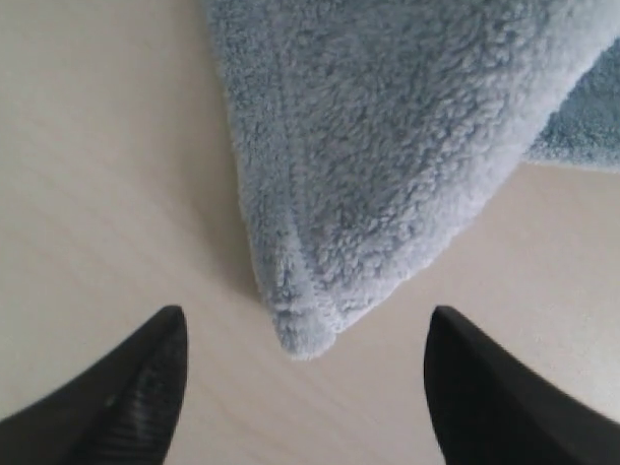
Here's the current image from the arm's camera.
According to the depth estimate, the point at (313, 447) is 18.3 cm from the camera.
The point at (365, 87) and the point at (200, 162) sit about 5.5 cm from each other.
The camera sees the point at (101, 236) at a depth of 15.2 cm.
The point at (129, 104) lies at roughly 14.1 cm from the camera.
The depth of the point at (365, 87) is 12.3 cm.
